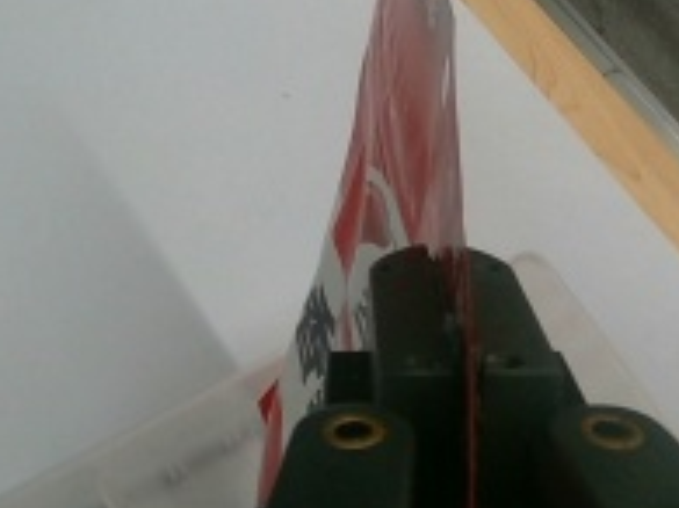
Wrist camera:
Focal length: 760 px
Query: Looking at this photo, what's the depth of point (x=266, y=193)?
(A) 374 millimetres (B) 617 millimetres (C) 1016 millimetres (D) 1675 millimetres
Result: (A)
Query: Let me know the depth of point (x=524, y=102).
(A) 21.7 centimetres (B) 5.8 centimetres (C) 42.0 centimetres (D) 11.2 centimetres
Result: (C)
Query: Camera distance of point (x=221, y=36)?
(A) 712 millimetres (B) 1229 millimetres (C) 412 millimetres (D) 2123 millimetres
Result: (C)
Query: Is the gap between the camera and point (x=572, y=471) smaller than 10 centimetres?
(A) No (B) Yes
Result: (B)
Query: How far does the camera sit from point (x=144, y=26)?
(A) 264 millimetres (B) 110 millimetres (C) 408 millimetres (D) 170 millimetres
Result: (C)
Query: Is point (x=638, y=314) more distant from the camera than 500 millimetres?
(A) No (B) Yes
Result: (A)
